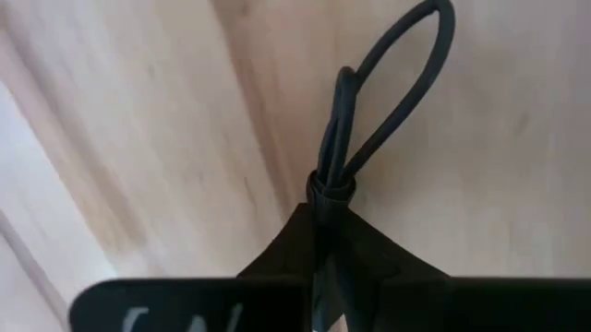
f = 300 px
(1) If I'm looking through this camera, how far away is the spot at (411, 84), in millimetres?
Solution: 93 mm
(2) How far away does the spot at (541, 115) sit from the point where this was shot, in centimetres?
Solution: 9 cm
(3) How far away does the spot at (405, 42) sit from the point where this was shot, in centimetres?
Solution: 9 cm
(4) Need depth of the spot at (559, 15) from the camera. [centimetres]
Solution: 8 cm
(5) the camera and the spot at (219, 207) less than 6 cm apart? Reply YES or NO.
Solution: NO
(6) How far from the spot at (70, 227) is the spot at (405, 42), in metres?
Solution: 0.16 m
